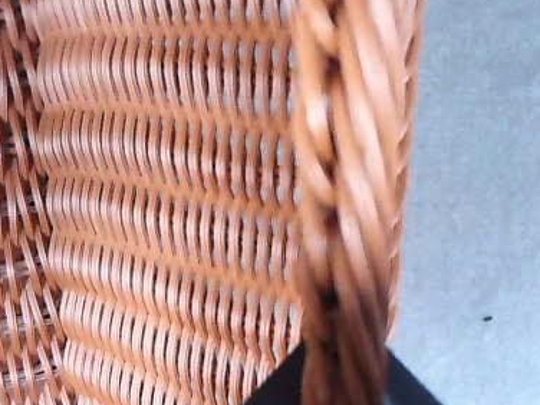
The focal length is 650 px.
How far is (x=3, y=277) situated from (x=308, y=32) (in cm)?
20.6

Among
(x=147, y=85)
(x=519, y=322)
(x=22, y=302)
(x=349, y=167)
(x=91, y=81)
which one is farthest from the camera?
(x=519, y=322)

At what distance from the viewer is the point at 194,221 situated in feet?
0.676

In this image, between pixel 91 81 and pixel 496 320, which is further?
pixel 496 320

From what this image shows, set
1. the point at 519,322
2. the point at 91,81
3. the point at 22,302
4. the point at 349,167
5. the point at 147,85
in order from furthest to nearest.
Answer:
the point at 519,322 → the point at 22,302 → the point at 91,81 → the point at 147,85 → the point at 349,167

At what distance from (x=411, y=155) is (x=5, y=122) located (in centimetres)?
19.8

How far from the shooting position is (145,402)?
0.228 m

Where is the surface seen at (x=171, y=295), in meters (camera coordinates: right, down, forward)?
(-0.032, 0.030, 0.216)

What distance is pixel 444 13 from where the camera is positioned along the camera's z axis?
0.353 metres

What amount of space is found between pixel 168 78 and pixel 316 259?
4.98 inches

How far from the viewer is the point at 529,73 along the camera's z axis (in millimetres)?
339

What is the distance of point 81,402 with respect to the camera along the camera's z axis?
0.260 metres

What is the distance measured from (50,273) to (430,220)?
0.623ft

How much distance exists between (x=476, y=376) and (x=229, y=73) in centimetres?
22.6

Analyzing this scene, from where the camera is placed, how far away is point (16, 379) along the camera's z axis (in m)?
0.262

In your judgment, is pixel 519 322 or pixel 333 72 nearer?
pixel 333 72

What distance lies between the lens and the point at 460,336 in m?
0.335

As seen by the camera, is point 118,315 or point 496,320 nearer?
point 118,315

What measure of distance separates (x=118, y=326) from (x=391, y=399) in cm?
15.7

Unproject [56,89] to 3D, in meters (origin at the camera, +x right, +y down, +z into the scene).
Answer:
(-0.078, -0.041, 0.253)

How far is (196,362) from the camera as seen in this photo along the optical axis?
21.0cm

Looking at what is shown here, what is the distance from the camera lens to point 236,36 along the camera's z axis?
18.9cm

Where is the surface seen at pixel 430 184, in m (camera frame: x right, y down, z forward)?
(0.087, -0.010, 0.347)
